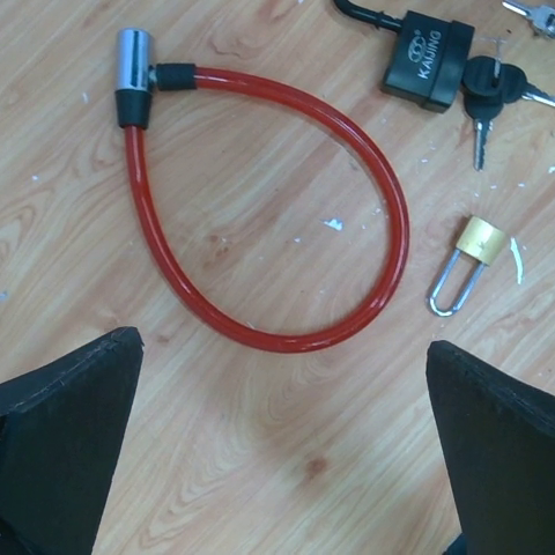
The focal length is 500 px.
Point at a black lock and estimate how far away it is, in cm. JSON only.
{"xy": [423, 75], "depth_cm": 32.9}
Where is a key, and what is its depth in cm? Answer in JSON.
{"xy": [485, 106], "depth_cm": 34.7}
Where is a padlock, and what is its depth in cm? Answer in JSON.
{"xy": [481, 242], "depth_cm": 34.6}
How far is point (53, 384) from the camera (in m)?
0.099
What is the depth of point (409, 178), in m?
0.356
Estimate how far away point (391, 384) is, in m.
0.359
